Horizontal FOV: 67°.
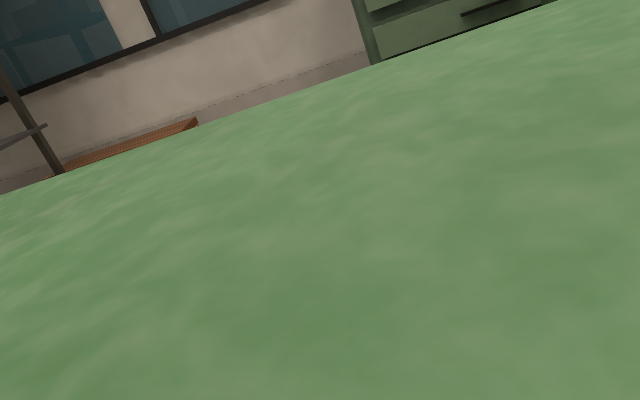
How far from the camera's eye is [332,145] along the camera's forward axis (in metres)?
0.457

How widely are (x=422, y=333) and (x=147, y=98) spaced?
4929 mm

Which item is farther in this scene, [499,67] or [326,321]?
[499,67]

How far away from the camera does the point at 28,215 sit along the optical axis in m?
0.636

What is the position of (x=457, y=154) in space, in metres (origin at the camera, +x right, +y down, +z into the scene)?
(0.097, -0.032, 0.341)

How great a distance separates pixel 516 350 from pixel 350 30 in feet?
14.755

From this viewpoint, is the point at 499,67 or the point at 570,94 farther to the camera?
the point at 499,67

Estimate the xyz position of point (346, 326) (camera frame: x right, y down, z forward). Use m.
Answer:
(0.012, 0.057, 0.217)

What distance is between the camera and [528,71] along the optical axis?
1.482ft

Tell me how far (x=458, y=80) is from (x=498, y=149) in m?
0.203

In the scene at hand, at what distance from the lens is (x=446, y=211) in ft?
0.908

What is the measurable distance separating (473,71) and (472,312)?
1.250 ft

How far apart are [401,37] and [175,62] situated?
2.408 meters

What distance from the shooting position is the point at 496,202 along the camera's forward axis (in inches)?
10.50

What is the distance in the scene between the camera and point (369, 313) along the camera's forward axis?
0.220 metres

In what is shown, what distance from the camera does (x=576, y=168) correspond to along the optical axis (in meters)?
0.270

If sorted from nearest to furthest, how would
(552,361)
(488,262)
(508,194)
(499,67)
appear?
(552,361) → (488,262) → (508,194) → (499,67)

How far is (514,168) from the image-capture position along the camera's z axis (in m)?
0.294

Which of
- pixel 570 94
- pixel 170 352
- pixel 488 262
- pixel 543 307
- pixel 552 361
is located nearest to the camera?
pixel 552 361

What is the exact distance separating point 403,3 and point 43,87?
351.7 centimetres

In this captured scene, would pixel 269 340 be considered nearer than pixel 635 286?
No

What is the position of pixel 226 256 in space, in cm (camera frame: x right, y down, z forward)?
(-6.3, 3.8, 32.3)

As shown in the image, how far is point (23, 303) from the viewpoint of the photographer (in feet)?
1.222
